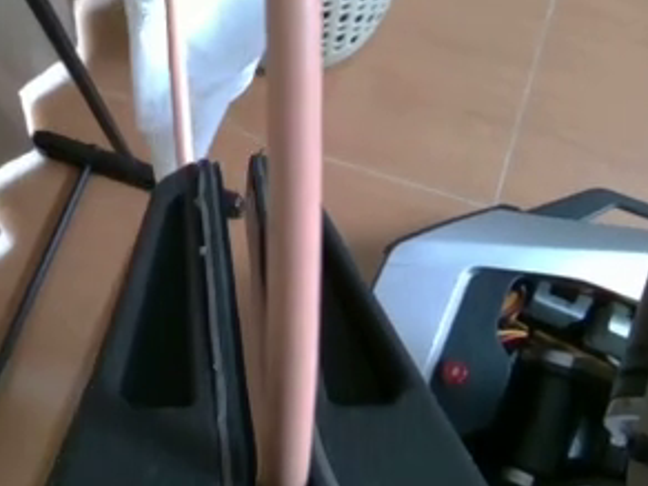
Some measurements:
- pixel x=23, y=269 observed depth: 1161 millimetres
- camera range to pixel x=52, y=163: 1217 millimetres
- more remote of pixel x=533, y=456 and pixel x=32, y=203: pixel x=32, y=203
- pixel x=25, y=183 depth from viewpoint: 1204 millimetres
